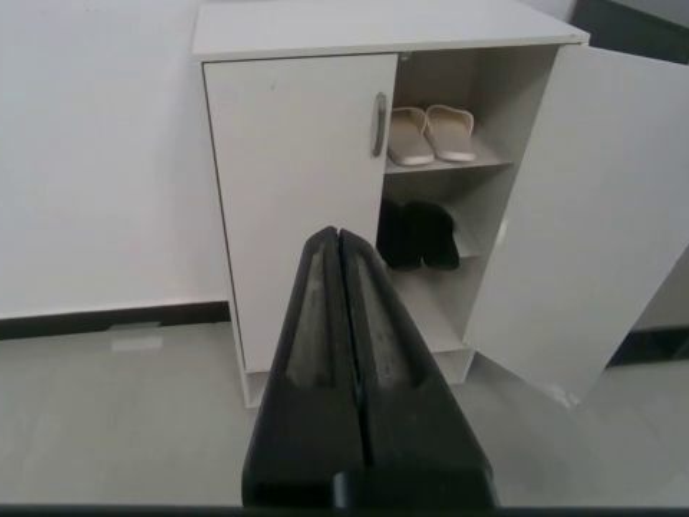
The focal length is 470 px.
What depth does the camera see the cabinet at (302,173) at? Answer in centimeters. 65.9 cm
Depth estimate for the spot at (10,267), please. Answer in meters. 0.938 m
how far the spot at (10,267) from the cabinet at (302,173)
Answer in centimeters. 72.8 cm
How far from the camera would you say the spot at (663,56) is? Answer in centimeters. 69.3 cm
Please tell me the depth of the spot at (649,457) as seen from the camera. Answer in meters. 0.990 m
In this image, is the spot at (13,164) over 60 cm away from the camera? yes
